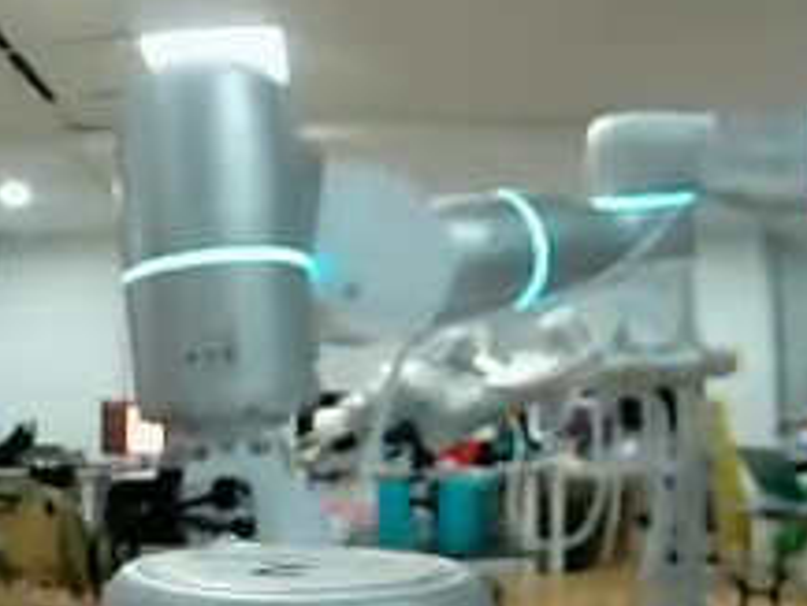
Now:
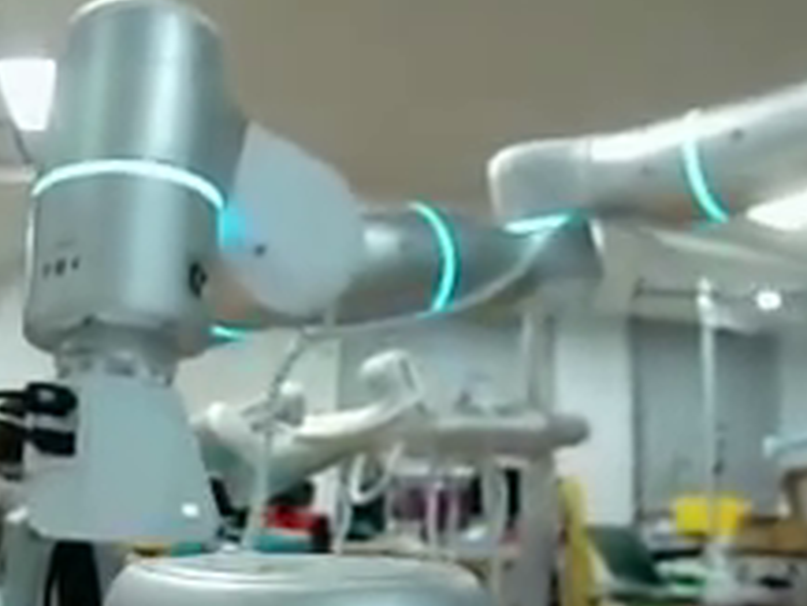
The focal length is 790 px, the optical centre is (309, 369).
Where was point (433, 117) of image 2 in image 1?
[565, 53]
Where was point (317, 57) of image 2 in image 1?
[451, 8]
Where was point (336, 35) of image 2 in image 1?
out of view
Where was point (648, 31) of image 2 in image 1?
out of view
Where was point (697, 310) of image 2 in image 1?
out of view
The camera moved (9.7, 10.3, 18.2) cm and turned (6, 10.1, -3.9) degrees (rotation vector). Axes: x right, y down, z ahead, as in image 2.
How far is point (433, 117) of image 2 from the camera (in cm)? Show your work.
In image 1: (565, 53)
Lens distortion: too large to triangulate
Depth ~ 330.5 cm
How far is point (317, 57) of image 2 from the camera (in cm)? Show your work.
In image 1: (451, 8)
Lens distortion: too large to triangulate
Depth ~ 288.1 cm
